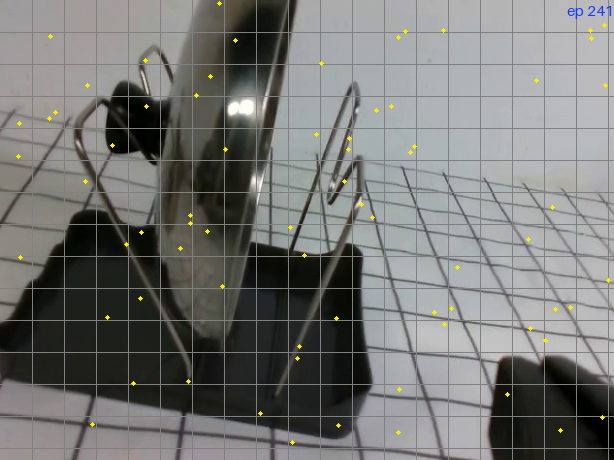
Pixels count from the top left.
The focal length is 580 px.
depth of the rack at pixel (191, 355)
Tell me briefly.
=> Depth: 35.9 centimeters.
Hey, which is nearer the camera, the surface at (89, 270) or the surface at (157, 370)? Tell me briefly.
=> The surface at (157, 370), it seems.
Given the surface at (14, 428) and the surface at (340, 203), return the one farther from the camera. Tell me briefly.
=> Looks like the surface at (340, 203).
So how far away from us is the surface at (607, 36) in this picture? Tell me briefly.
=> It's 53.9 centimeters away.
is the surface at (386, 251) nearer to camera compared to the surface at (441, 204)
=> Yes
